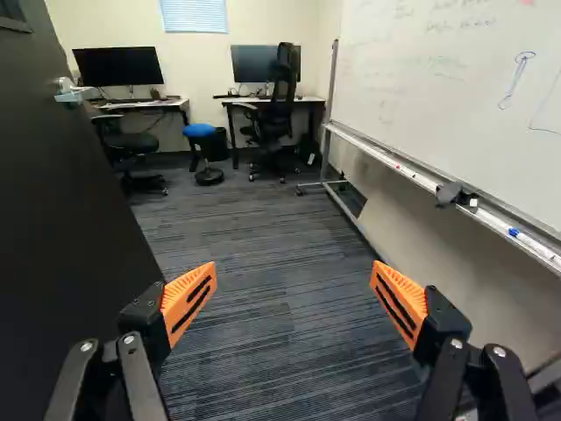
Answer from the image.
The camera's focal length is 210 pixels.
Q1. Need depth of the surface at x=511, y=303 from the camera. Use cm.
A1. 73.3 centimetres

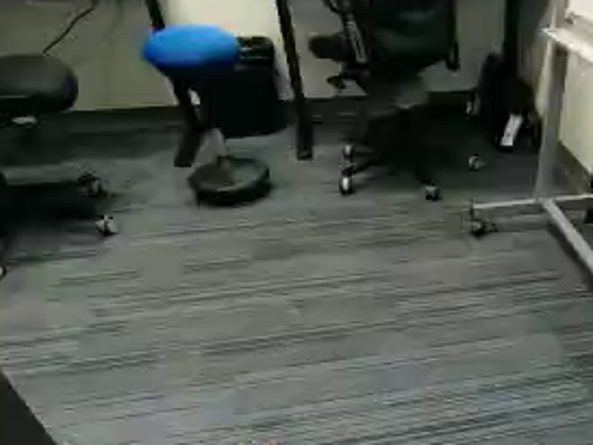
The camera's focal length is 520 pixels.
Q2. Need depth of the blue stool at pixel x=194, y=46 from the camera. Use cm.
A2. 208.6 centimetres

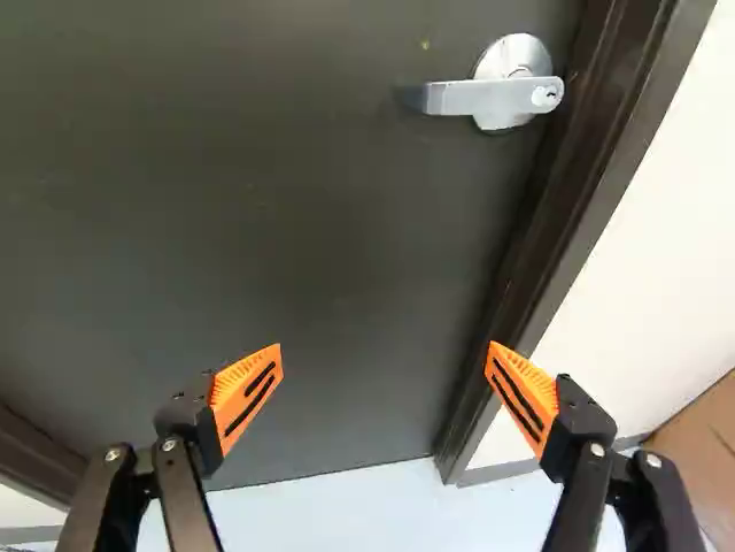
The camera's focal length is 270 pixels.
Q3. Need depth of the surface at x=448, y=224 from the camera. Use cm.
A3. 38.5 centimetres

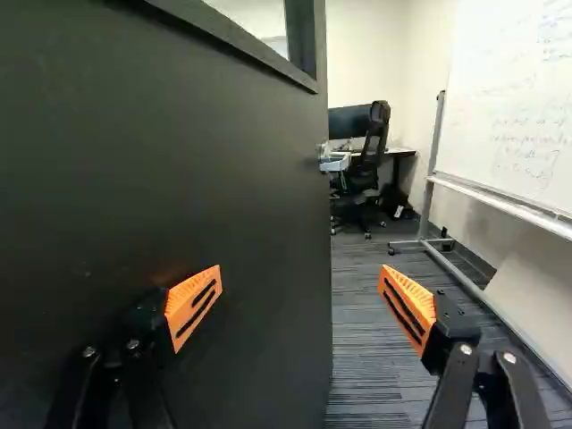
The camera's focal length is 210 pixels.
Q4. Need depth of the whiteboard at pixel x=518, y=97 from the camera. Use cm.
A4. 90.7 centimetres

